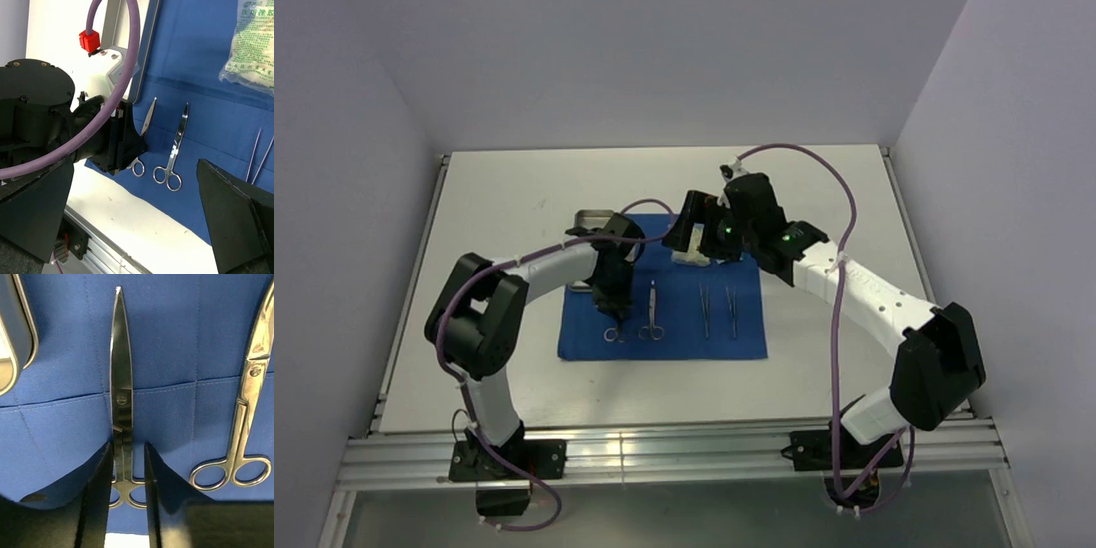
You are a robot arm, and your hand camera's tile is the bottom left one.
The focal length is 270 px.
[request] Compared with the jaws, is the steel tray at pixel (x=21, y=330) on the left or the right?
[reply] left
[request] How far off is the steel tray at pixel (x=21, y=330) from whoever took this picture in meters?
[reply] 0.087
